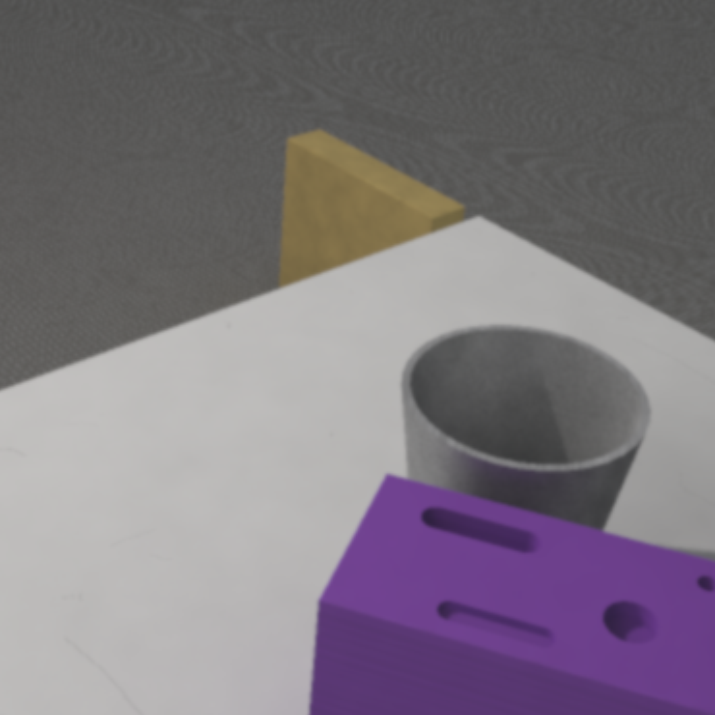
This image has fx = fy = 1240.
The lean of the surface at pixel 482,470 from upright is 7°.
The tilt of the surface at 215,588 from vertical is 90°.
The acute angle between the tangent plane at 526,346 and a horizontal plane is 81°.
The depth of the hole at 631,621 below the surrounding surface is 7 mm.
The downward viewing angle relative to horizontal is 33°.
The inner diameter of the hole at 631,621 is 16 mm.
